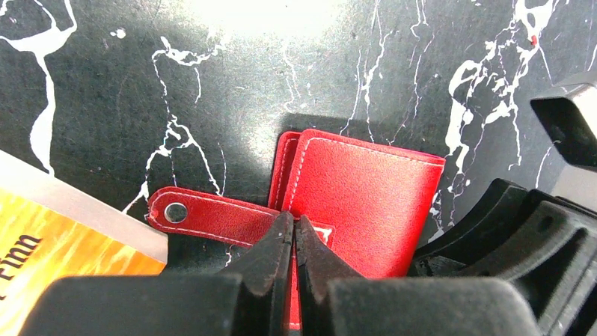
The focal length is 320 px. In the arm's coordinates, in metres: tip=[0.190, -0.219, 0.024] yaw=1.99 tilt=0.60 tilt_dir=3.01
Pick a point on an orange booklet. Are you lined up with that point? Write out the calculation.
Orange booklet: at (45, 247)
Going straight down, the gripper lands at: (282, 206)
Gap right in the picture ≈ -0.094 m
Gap up in the picture ≈ 0.009 m (as if seen from straight overhead; perspective puts the point's pixel below the landing spot)
Picture right, in the arm's axes = (cos(yaw), sin(yaw)) = (cos(1.99), sin(1.99)) = (-0.407, 0.913)
Picture up, in the arm's axes = (-sin(yaw), cos(yaw)) = (-0.913, -0.407)
Move = gap right × picture right + gap up × picture up = -0.094 × (-0.407, 0.913) + 0.009 × (-0.913, -0.407) = (0.030, -0.089) m
Goal = tip + move = (0.190, -0.219) + (0.030, -0.089) = (0.220, -0.308) m
Length of the move = √(0.030² + (-0.089)²) = 0.094 m
Lined up (within 0.02 m)? 0.094 ≥ 0.02, so no
